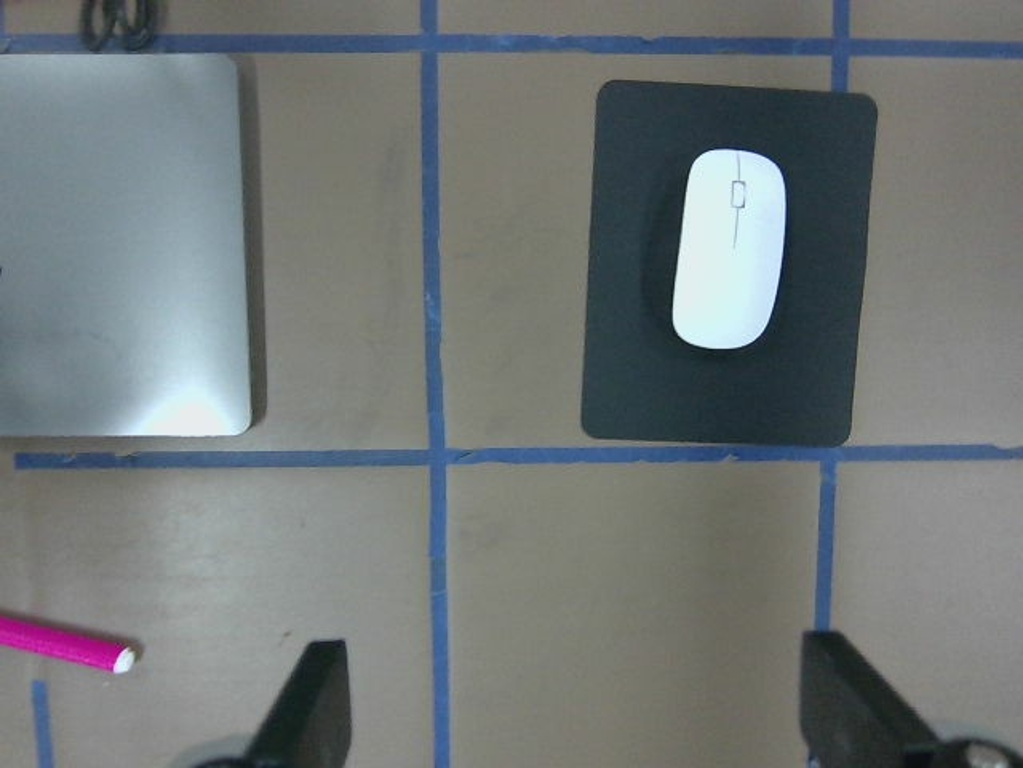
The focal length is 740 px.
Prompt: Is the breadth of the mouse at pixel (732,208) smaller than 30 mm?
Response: no

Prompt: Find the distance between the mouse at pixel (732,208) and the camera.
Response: 42 cm

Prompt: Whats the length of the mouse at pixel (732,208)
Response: 11 cm

